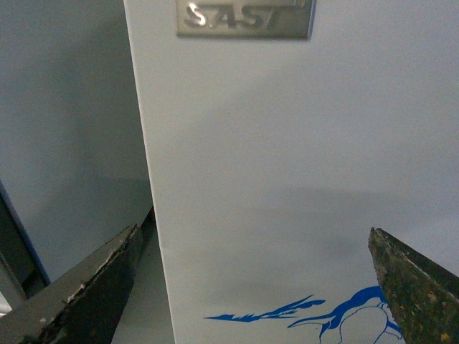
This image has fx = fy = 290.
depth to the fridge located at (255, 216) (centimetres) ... 20.3
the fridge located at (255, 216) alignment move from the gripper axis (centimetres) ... 1.0 right, then 5.7 down
